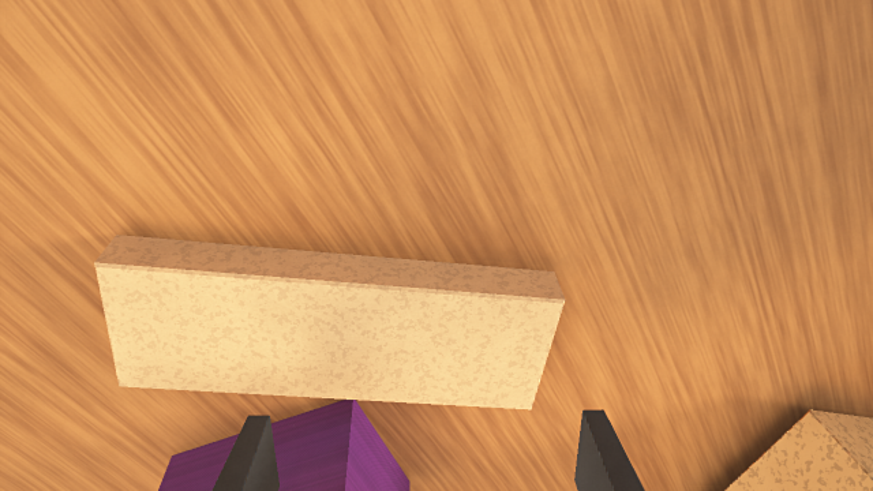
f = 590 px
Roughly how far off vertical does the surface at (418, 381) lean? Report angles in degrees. 90
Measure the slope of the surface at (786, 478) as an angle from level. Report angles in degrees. 78
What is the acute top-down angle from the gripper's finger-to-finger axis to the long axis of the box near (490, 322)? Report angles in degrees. 8
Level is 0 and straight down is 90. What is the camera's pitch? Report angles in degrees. 58
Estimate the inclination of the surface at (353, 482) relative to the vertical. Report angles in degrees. 0
